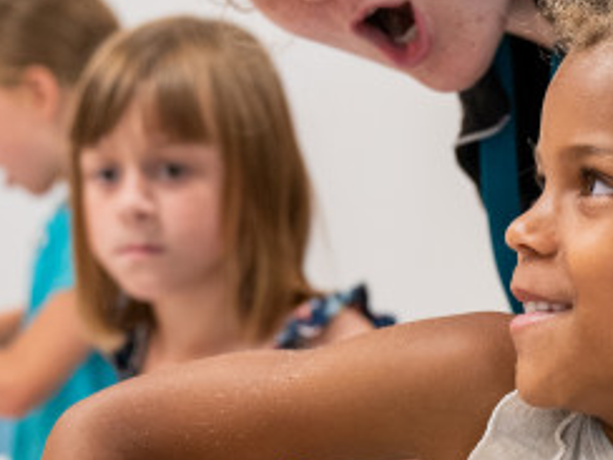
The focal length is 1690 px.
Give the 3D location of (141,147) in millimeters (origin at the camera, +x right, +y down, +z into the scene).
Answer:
(-169, -85, 1747)

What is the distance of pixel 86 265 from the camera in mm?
1908

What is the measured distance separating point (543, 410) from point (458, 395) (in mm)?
47

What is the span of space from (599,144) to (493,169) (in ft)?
1.50

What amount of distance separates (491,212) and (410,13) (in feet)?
0.55

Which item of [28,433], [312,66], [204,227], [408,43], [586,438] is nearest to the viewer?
[586,438]

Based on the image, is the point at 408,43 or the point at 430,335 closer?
the point at 430,335

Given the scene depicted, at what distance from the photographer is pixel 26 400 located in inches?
89.1

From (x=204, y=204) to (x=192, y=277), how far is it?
84 millimetres

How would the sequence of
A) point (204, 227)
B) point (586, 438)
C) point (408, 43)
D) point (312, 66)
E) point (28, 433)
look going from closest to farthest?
point (586, 438) → point (408, 43) → point (204, 227) → point (28, 433) → point (312, 66)

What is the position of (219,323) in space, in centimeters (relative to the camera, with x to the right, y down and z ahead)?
(-9, 10, 181)

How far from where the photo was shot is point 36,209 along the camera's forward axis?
13.4ft

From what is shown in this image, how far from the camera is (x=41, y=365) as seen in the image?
222cm

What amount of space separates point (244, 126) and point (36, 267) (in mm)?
752

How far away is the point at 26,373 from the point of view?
2.24 metres

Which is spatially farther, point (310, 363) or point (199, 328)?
point (199, 328)

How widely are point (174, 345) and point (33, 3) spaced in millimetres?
840

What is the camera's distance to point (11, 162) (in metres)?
2.50

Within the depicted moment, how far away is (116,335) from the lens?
1.92 meters

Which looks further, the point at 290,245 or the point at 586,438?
the point at 290,245

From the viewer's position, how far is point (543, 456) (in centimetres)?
89

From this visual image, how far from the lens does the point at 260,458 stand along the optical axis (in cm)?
92

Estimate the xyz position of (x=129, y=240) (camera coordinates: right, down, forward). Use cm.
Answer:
(-18, 1, 174)
